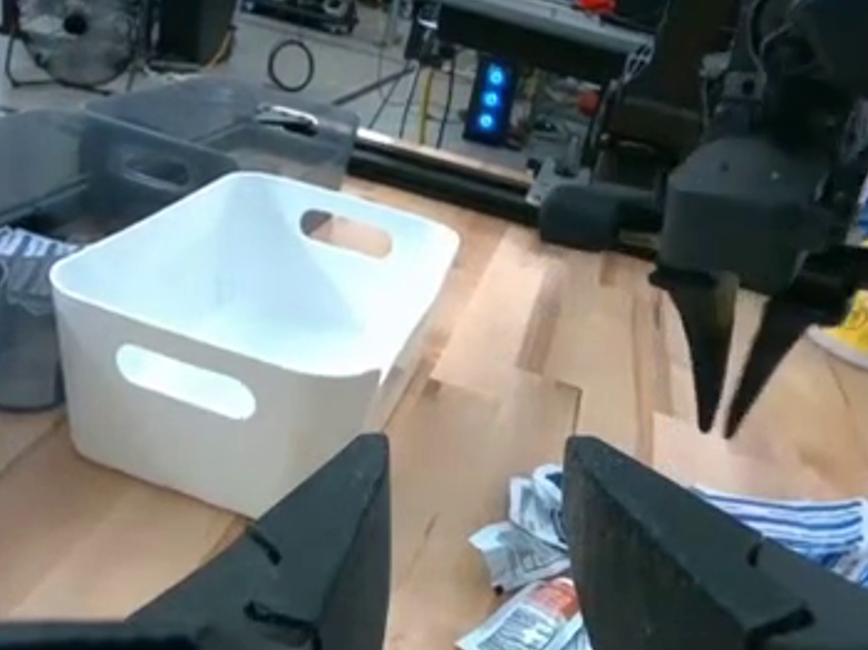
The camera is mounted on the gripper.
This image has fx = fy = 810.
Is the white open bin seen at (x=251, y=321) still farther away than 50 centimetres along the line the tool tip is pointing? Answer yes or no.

No

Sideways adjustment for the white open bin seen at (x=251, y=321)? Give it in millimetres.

Measured left/right from the fingertips, the white open bin seen at (x=251, y=321) sits 101 millimetres to the left.

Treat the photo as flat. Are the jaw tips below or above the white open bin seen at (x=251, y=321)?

The jaw tips appear below the white open bin seen at (x=251, y=321) in the photo.

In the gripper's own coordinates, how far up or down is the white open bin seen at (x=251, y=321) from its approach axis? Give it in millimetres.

The up/down offset of the white open bin seen at (x=251, y=321) from the tool axis, in the gripper frame, is 98 millimetres down.

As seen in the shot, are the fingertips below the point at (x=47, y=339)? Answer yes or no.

Yes.

